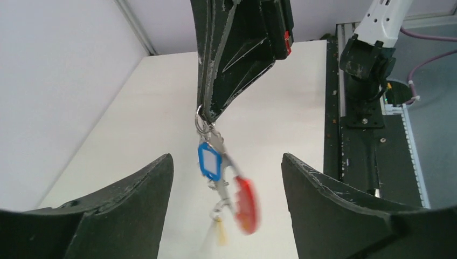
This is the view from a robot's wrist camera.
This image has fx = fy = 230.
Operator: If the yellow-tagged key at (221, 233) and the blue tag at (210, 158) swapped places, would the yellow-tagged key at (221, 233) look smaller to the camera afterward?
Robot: no
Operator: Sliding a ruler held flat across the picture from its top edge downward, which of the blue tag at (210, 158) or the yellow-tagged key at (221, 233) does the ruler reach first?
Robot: the blue tag
